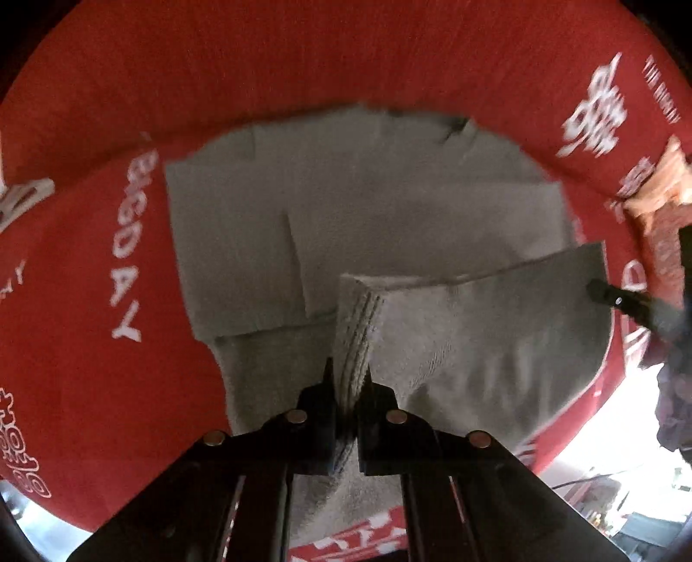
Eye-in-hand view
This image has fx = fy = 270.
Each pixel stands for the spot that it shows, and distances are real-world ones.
Pixel column 155, row 264 and pixel column 246, row 391 are 5.6 in apart.
The vector from pixel column 213, row 227 to pixel column 307, row 308 has a length of 4.4 in.
The distance from the camera to pixel column 213, row 227 comes out to 8.1 in.
Straight-line distance, pixel column 295, row 173 to pixel column 162, row 191: 5.4 in.
Pixel column 162, row 191 appears at a camera distance of 8.1 in.
From the viewpoint of this photo, pixel column 155, row 264 is 7.6 in away.
